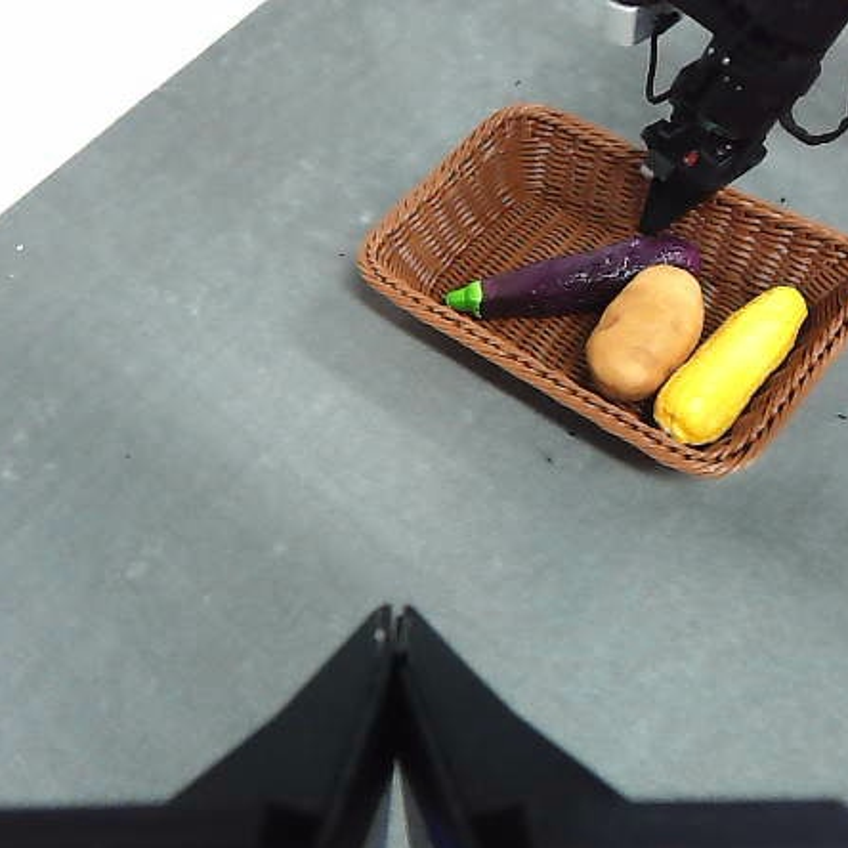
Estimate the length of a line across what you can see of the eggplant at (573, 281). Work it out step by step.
Real span ≈ 3.7 cm
Endpoints: (567, 256), (580, 310)
Apparent span = √((580 - 567)² + (310 - 256)²) = 56 px
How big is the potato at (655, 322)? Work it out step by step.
Real span ≈ 9.0 cm
Endpoints: (596, 386), (696, 279)
Apparent span = √((696 - 596)² + (386 - 279)²) = 146 px
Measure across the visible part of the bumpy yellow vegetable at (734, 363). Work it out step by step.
Real span ≈ 4.1 cm
Endpoints: (707, 338), (759, 386)
Apparent span = √((759 - 707)² + (386 - 338)²) = 71 px
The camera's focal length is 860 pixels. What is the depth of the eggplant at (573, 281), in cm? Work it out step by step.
Depth = focal length × real span / apparent span = 860 × 3.7 / 56 = 56.8 cm
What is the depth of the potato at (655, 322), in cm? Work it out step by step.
Depth = focal length × real span / apparent span = 860 × 9.0 / 146 = 53.0 cm
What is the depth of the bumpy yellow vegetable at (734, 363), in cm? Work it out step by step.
Depth = focal length × real span / apparent span = 860 × 4.1 / 71 = 49.7 cm
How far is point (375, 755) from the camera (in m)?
0.11
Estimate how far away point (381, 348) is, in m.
0.63
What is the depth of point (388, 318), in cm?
64.4
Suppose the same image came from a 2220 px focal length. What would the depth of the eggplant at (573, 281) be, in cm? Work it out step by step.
Depth = focal length × real span / apparent span = 2220 × 3.7 / 56 = 146.7 cm
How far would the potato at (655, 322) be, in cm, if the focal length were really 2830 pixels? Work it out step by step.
Depth = focal length × real span / apparent span = 2830 × 9.0 / 146 = 174.5 cm
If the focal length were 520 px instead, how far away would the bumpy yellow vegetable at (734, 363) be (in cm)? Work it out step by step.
Depth = focal length × real span / apparent span = 520 × 4.1 / 71 = 30.0 cm
